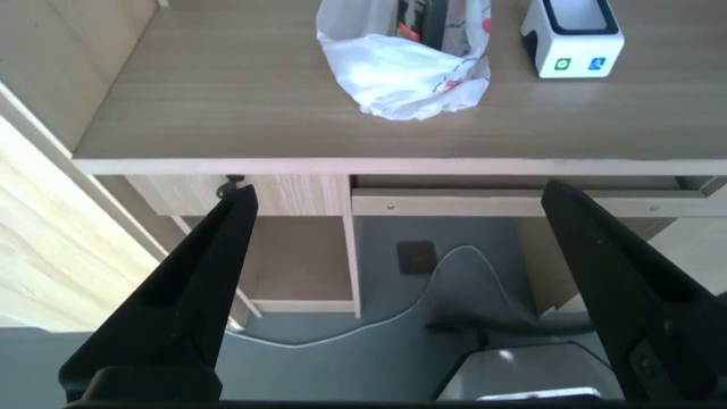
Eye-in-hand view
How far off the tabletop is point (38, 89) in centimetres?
6.7 centimetres
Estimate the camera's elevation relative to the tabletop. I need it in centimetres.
32.0 centimetres
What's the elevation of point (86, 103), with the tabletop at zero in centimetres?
1.6 centimetres
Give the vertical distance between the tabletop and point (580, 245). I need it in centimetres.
22.6 centimetres
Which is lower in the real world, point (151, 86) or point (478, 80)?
point (151, 86)
